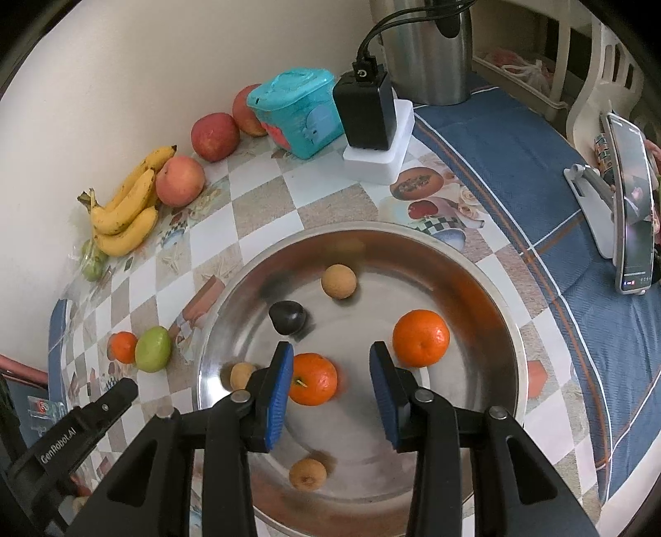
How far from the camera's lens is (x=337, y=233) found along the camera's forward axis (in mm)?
181

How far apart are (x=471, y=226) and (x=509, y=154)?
11.9cm

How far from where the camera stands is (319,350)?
7.38 inches

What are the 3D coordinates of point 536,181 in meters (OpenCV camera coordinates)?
(0.212, -0.105, 0.178)

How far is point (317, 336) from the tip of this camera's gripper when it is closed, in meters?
0.063

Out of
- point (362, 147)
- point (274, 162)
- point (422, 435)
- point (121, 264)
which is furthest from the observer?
point (121, 264)

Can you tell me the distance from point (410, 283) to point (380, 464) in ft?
0.444

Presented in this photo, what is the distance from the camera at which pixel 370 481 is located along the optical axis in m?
0.141

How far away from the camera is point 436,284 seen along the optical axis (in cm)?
16.7

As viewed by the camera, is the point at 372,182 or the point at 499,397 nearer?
the point at 499,397

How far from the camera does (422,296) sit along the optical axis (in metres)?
0.175

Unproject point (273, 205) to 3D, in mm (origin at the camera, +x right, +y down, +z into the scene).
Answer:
(-58, -81, 250)

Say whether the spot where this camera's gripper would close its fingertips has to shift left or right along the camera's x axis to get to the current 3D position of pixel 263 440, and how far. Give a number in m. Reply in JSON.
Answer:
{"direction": "left", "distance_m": 0.021}

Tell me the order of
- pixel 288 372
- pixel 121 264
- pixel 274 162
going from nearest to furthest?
pixel 288 372 → pixel 274 162 → pixel 121 264

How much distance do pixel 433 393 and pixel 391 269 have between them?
0.121 meters

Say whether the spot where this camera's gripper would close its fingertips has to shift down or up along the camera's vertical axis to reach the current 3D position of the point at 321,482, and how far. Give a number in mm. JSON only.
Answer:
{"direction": "down", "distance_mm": 99}

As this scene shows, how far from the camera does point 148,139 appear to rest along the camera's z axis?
0.297 metres

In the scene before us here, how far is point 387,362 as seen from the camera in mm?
94

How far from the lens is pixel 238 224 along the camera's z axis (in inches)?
9.99

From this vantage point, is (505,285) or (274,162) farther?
(274,162)

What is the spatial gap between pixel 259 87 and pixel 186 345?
290 millimetres

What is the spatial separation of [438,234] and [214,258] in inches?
8.60

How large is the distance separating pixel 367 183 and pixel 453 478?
0.237 meters

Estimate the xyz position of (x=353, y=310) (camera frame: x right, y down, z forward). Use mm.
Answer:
(19, 20, 191)

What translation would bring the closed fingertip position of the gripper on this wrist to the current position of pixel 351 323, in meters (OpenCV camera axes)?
(0.016, -0.007, 0.059)

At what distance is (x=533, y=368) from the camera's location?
133 mm

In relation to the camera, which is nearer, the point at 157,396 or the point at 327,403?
the point at 327,403
